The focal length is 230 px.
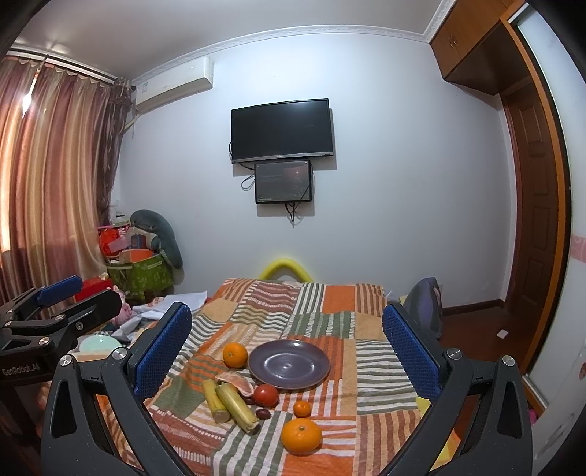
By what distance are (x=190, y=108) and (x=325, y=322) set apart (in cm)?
190.9

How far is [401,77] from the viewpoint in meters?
1.256

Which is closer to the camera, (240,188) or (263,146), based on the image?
(263,146)

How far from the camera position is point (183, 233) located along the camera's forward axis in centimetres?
174.9

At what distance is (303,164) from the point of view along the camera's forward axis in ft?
4.739

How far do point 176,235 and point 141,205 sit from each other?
1.695 ft

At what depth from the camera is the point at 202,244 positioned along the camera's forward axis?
1.738 meters

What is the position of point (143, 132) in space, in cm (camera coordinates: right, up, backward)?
(-138.3, 106.3, -167.6)

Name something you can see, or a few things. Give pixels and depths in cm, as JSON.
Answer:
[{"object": "red tomato", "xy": [266, 395], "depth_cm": 35.9}, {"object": "backpack", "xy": [426, 300], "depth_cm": 129.3}, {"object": "small mandarin", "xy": [301, 409], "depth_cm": 33.6}, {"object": "large orange", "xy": [235, 354], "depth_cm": 47.6}, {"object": "dark date", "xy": [262, 413], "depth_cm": 32.4}, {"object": "patchwork-covered table", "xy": [329, 300], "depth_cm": 78.7}]

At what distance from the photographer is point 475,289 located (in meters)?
1.433

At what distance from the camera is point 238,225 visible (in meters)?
1.665

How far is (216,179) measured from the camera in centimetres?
163.5

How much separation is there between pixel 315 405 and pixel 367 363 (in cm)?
17.7

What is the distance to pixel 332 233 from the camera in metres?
1.566

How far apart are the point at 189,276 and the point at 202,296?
31.12 inches

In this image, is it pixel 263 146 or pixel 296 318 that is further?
pixel 263 146

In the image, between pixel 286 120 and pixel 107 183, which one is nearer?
pixel 286 120

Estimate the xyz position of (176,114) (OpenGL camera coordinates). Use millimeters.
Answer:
(-976, 1130, -1600)
